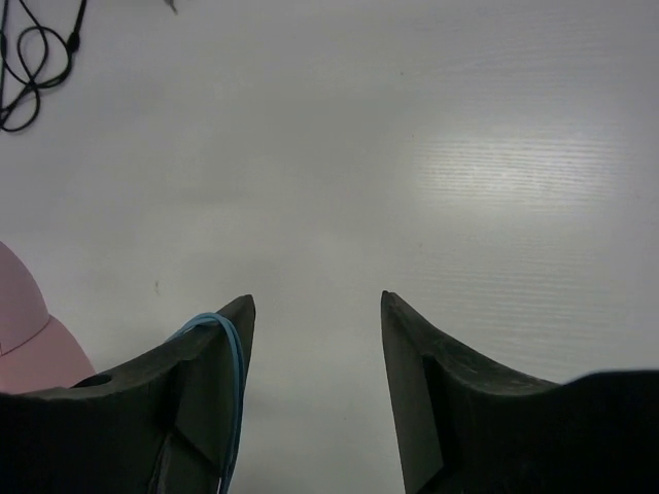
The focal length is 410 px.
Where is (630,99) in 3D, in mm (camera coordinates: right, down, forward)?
(215, -108, 289)

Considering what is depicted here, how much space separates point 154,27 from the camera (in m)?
0.405

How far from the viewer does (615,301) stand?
28.3 centimetres

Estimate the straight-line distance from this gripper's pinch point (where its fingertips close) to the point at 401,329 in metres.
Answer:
0.049

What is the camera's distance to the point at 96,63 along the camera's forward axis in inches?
16.58

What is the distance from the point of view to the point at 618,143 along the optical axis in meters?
0.289

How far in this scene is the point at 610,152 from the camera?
0.290 metres

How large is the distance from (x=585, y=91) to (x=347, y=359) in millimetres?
273

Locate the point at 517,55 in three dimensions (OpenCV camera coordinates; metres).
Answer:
(0.144, -0.151, 0.312)

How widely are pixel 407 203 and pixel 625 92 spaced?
0.174 meters

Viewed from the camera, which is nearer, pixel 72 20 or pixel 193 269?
pixel 193 269

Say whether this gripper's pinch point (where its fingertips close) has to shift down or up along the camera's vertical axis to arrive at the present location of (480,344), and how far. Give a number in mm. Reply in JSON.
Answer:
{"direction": "down", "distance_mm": 52}

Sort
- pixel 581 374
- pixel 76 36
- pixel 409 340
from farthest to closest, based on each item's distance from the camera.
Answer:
pixel 76 36, pixel 581 374, pixel 409 340

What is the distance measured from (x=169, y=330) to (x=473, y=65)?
350mm

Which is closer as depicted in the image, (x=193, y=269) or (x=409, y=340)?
(x=409, y=340)

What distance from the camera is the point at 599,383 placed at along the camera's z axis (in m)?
0.033

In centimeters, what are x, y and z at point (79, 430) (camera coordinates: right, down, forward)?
(-3.0, 2.2, 4.8)

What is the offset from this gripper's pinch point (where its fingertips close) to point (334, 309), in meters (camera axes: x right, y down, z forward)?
(0.007, 0.030, 0.188)

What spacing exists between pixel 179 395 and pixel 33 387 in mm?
101

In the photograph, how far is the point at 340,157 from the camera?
34.5cm

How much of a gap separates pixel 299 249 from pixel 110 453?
0.968 feet

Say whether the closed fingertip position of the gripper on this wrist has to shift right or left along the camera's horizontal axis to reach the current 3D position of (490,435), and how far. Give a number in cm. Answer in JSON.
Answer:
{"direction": "right", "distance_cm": 2.5}

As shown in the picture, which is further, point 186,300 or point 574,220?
point 186,300

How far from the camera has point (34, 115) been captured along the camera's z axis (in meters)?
0.436

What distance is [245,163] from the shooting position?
368mm

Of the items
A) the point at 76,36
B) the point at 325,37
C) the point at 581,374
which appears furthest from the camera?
the point at 76,36

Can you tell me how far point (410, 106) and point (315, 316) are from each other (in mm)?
190
